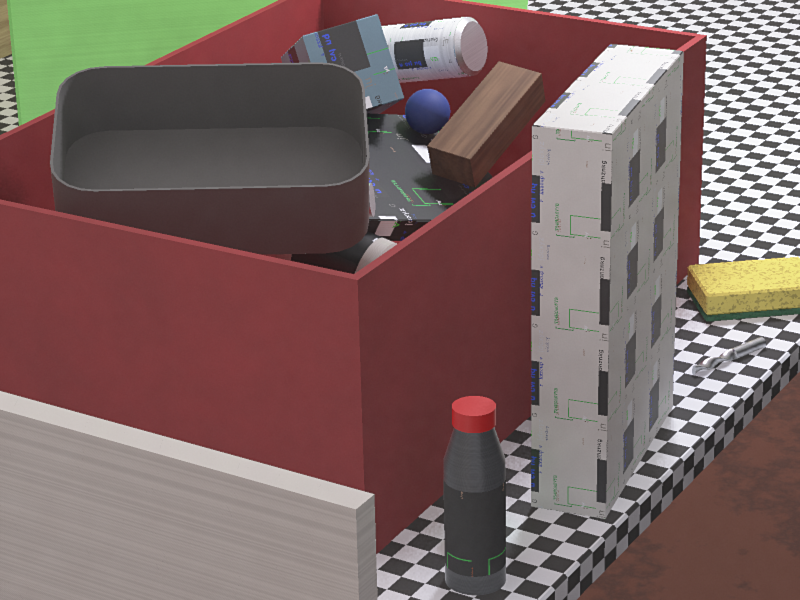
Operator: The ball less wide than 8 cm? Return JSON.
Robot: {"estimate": true}
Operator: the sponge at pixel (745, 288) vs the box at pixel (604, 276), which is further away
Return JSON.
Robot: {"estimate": "sponge"}
